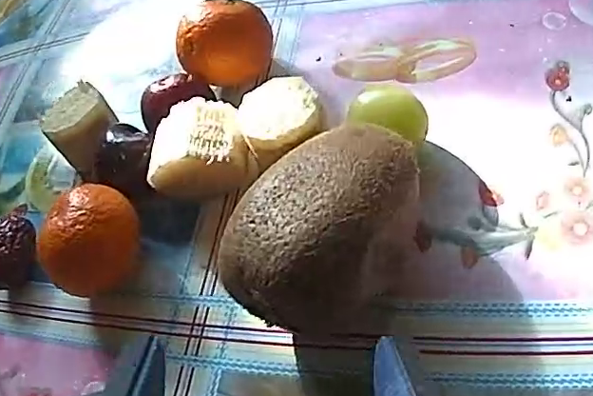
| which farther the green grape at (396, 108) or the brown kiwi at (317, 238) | green grape |
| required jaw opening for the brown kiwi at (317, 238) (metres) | 0.06 |
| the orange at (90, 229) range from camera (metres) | 0.17 |
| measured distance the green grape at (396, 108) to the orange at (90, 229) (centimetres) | 10 |
